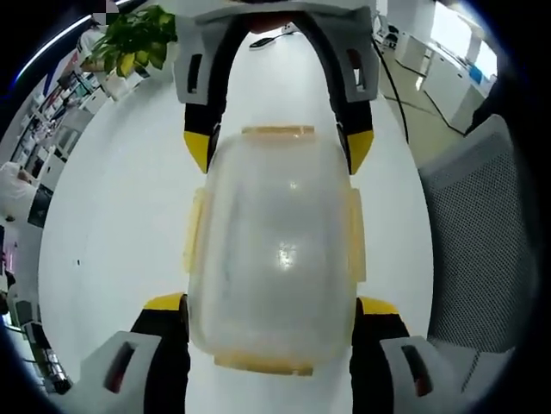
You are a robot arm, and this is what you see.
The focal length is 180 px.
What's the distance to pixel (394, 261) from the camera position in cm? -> Roughly 16.0 cm.
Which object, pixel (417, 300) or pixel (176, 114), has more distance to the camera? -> Probably pixel (176, 114).
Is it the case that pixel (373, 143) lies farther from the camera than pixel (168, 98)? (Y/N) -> N.
